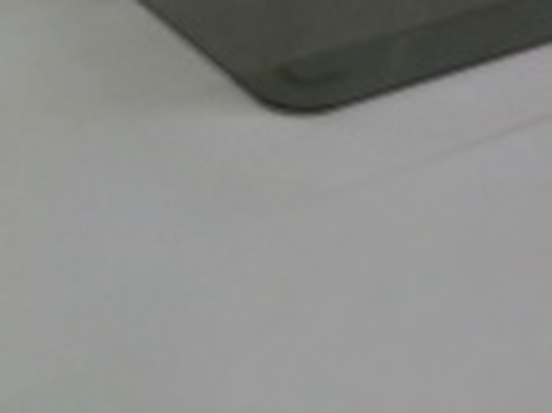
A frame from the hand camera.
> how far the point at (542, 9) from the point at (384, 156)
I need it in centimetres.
10.4
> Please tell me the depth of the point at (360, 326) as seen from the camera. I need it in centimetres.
23.3
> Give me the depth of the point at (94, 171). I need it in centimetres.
28.4
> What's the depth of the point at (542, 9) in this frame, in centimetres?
35.1
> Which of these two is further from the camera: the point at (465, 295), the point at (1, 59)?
point at (1, 59)
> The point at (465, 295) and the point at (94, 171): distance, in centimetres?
12.6
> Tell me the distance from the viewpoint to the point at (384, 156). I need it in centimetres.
29.8
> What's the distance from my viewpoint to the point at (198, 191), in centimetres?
27.7
